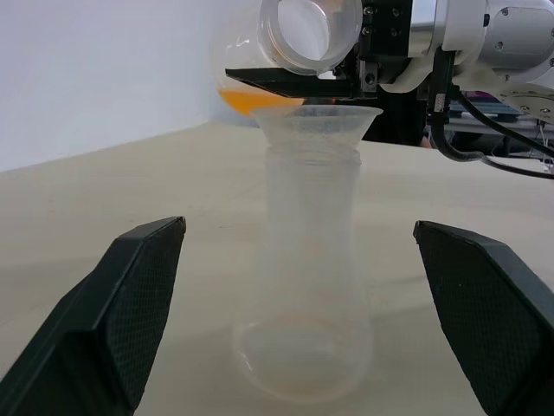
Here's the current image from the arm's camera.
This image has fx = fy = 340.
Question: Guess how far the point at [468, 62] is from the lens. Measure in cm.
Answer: I'd estimate 20.4 cm.

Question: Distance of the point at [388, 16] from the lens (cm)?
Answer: I'd estimate 18.3 cm.

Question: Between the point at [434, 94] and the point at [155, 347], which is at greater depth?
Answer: Looks like the point at [434, 94].

